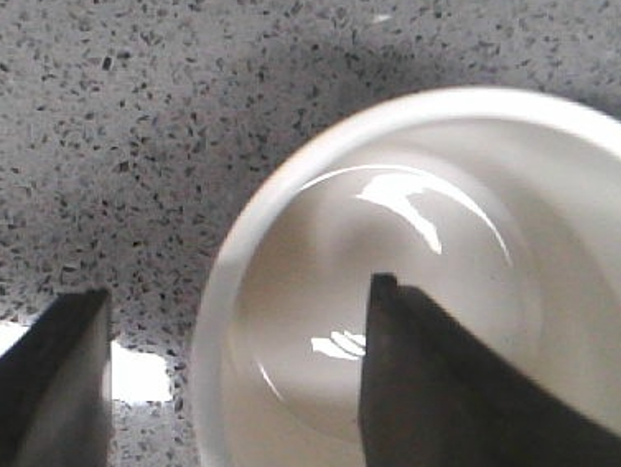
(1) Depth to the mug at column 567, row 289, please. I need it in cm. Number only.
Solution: 20.1
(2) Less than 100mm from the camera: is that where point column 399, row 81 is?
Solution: no
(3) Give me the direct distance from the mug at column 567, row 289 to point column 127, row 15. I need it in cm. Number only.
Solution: 13.1
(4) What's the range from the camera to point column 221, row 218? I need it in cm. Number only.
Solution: 21.7
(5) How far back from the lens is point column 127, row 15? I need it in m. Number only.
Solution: 0.211
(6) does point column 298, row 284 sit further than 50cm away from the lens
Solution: no
